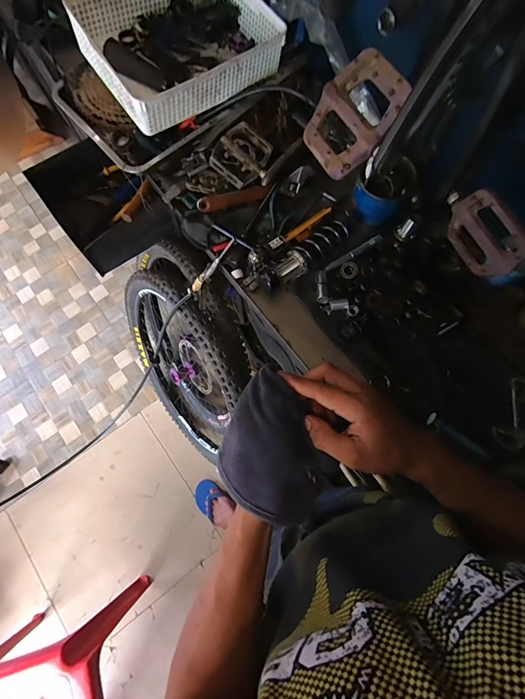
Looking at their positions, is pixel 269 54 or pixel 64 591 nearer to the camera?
pixel 269 54

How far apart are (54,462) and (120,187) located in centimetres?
108.4

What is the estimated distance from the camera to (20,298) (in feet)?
5.241

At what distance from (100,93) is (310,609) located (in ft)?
2.914

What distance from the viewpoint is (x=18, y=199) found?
175.3cm

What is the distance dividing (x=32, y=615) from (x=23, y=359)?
959 millimetres

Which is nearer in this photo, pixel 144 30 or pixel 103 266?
pixel 144 30

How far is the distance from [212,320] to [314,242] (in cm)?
36.6

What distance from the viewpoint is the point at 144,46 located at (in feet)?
2.138

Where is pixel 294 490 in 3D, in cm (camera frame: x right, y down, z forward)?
(3.3, 14.5, 37.2)

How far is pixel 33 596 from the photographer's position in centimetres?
133.2

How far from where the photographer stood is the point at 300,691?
0.732 feet

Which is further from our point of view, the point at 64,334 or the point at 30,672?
the point at 64,334

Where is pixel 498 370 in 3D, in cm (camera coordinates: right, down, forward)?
(41.4, 3.6, 62.5)

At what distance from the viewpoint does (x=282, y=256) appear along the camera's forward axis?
2.248 ft

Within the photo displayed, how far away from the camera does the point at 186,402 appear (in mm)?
1370

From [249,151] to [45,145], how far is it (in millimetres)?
1724

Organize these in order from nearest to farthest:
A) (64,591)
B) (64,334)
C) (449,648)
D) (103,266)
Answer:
1. (449,648)
2. (103,266)
3. (64,591)
4. (64,334)

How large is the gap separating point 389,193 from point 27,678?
4.583ft

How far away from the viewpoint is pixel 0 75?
1.584 metres

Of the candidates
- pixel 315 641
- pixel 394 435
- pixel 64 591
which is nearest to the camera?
pixel 315 641

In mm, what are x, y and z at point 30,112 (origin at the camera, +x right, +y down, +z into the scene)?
(-1132, -1164, 1697)

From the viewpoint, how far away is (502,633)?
20.9cm
